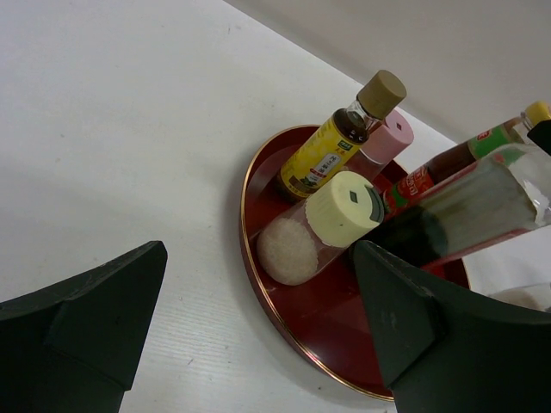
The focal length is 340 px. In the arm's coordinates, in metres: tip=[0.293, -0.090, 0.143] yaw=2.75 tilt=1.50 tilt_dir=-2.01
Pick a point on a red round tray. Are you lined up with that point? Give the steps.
Red round tray: at (318, 314)
Spot straight below the gripper: (174, 323)
Offset right in the image ≈ 0.126 m
Offset up in the image ≈ 0.024 m
Image right, in the arm's axes = (cos(yaw), sin(yaw)) = (cos(2.75), sin(2.75)) = (-0.924, 0.382)
Image up, in the arm's axes = (-sin(yaw), cos(yaw)) = (-0.382, -0.924)
Move = offset right · image right + offset up · image up = 0.126 · (-0.924, 0.382) + 0.024 · (-0.382, -0.924) = (-0.126, 0.026) m
Goal = tip + move = (0.293, -0.090) + (-0.126, 0.026) = (0.167, -0.064) m
Length of the move = √((-0.126)² + 0.026²) = 0.129 m
Lined up (within 0.02 m)? 0.129 ≥ 0.02, so no
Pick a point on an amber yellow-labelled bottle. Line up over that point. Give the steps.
Amber yellow-labelled bottle: at (339, 138)
Spot straight below the gripper: (174, 323)
Offset right in the image ≈ 0.086 m
Offset up in the image ≈ 0.136 m
Image right, in the arm's axes = (cos(yaw), sin(yaw)) = (cos(2.75), sin(2.75)) = (-0.924, 0.382)
Image up, in the arm's axes = (-sin(yaw), cos(yaw)) = (-0.382, -0.924)
Move = offset right · image right + offset up · image up = 0.086 · (-0.924, 0.382) + 0.136 · (-0.382, -0.924) = (-0.131, -0.093) m
Goal = tip + move = (0.293, -0.090) + (-0.131, -0.093) = (0.162, -0.183) m
Length of the move = √((-0.131)² + (-0.093)²) = 0.161 m
Lined up to begin with (within 0.02 m)? 0.161 ≥ 0.02, so no
